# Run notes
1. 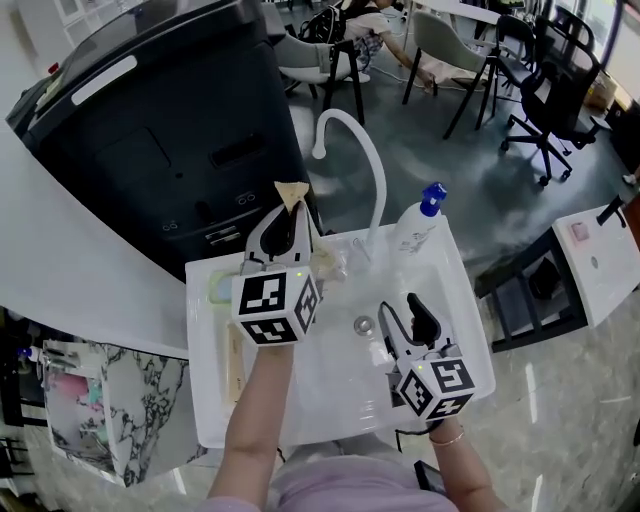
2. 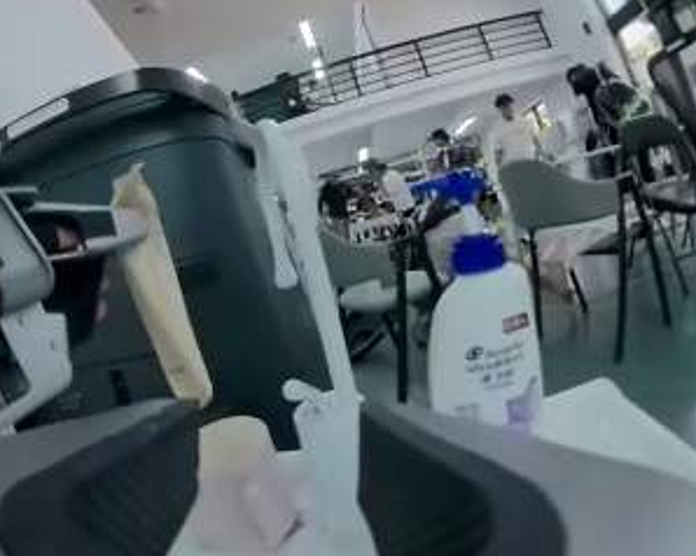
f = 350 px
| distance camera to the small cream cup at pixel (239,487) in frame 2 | 24 cm |
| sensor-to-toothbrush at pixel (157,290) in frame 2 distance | 24 cm |
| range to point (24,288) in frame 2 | 13 cm |
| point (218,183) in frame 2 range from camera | 51 cm |
